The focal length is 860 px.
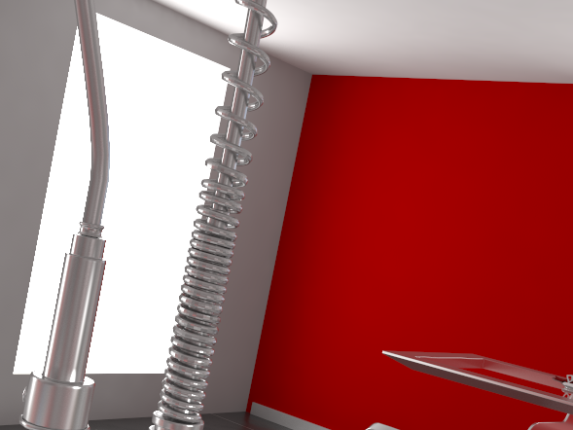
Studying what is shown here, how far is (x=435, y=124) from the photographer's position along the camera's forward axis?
19.4ft

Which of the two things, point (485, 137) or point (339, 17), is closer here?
point (339, 17)

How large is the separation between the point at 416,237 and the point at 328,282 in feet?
2.48

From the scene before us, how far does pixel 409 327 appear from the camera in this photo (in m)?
5.80

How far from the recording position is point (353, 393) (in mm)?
5976

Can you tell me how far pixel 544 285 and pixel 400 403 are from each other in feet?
4.03

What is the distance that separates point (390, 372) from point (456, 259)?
34.8 inches

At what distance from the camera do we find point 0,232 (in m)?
4.58

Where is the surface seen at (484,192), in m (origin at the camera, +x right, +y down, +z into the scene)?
(1.26, -0.14, 5.63)

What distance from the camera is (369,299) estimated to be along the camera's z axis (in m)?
6.01

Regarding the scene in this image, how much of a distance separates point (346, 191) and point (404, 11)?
1944 millimetres

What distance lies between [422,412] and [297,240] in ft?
5.20

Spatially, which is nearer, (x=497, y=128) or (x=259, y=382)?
(x=497, y=128)

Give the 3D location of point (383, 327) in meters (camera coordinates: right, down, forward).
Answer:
(0.66, 0.77, 5.91)

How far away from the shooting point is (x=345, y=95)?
637cm

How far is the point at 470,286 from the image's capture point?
559 cm

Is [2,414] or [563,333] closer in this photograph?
[2,414]

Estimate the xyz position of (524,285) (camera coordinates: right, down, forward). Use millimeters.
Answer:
(1458, 437, 5383)

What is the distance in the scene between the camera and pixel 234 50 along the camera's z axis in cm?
587

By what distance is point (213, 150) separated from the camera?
19.2ft

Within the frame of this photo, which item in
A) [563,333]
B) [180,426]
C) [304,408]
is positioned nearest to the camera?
[180,426]

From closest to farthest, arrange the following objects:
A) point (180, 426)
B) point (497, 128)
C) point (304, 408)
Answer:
point (180, 426)
point (497, 128)
point (304, 408)

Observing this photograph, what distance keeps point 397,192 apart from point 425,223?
31cm
